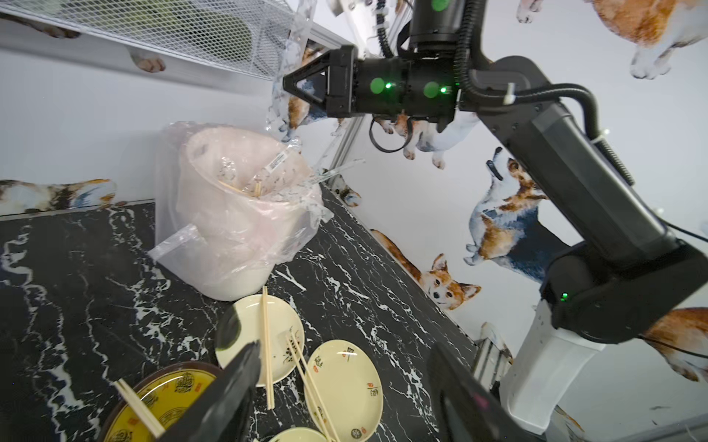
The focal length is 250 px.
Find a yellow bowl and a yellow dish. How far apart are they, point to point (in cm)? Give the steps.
Yellow bowl: at (340, 367), depth ~ 46.3 cm
Yellow dish: at (173, 387), depth ~ 33.8 cm
Gap in the image plane ~ 23.0 cm
Depth gap = 46.3 - 33.8 = 12.5 cm
Straight-line distance = sqrt(gap in the image plane**2 + depth gap**2) = sqrt(23.0**2 + 12.5**2) = 26.2 cm
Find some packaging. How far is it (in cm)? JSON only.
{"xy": [227, 232], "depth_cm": 32.0}
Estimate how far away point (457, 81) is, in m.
0.236
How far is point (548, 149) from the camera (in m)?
0.219
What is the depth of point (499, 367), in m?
0.651
